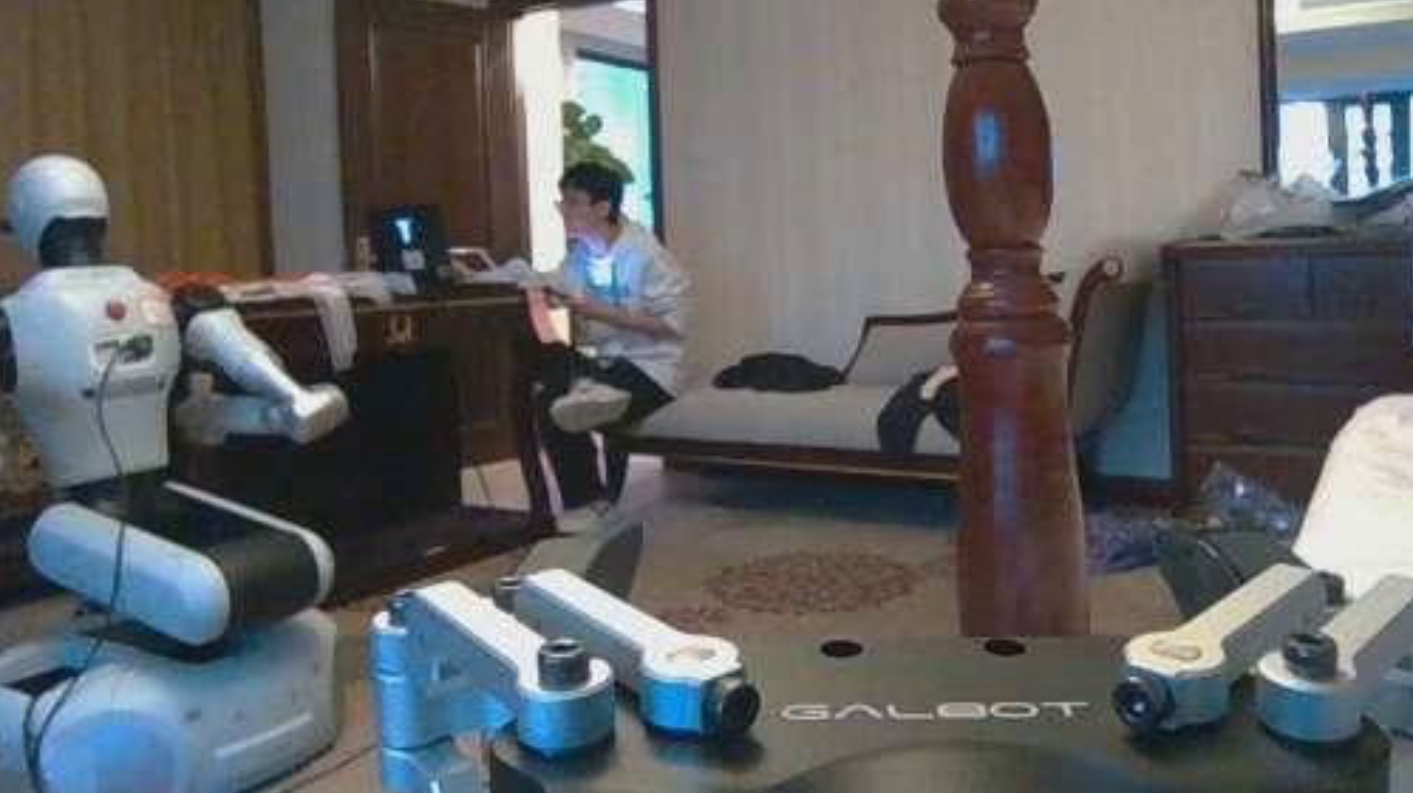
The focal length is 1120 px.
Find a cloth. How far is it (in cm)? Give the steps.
Position in the image: (782, 372)
Opposite edges: (720, 372), (839, 372)
Size in the image = 839 - 720 = 119 px
Actual size ~ 46.2 cm
Distance = focal length * actual size / size in the image = 1120 * 46.2 / 119 = 434.8 cm
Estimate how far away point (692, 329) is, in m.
4.635
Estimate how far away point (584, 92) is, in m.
5.093
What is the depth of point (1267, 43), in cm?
350.7
